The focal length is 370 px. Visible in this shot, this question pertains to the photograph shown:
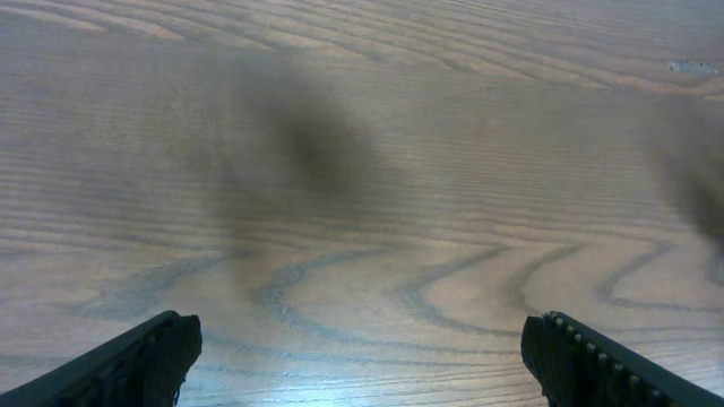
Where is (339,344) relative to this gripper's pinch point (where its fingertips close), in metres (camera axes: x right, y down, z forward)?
(-0.018, 0.071, 0.180)

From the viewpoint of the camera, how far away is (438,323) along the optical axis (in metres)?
0.296

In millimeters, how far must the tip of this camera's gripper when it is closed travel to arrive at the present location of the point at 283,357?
194

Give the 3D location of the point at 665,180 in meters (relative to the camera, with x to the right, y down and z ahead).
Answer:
(0.328, -0.026, 0.396)

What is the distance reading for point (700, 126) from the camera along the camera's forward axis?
43.2 cm

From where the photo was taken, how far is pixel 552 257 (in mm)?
337

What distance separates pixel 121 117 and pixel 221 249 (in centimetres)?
13.0

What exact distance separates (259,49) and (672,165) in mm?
453

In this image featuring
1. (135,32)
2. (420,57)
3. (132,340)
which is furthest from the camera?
(420,57)

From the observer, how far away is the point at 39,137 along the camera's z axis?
26.4cm

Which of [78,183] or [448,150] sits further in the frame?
[448,150]

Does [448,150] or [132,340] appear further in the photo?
[448,150]

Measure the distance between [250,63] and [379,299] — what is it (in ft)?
0.749

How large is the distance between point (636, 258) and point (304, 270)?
0.323 meters

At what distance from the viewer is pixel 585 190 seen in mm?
366

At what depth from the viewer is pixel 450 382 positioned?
0.286 meters

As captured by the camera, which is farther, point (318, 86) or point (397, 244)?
point (318, 86)

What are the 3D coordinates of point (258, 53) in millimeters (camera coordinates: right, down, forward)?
(-94, -133, 323)

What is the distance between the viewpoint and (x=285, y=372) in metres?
0.262

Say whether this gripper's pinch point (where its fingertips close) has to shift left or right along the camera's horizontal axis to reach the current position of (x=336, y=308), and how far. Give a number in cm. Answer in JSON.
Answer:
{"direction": "left", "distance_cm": 2.1}

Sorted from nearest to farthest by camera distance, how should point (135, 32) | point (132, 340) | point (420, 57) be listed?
point (132, 340), point (135, 32), point (420, 57)

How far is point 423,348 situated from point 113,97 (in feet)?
1.025

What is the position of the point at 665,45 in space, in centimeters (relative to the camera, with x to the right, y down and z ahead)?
(37.8, -20.0, 45.7)

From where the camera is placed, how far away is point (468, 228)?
325 mm

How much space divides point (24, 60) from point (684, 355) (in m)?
0.616

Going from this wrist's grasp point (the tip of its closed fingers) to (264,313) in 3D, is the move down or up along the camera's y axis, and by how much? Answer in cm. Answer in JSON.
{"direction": "down", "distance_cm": 4.6}

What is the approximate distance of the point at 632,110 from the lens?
413mm
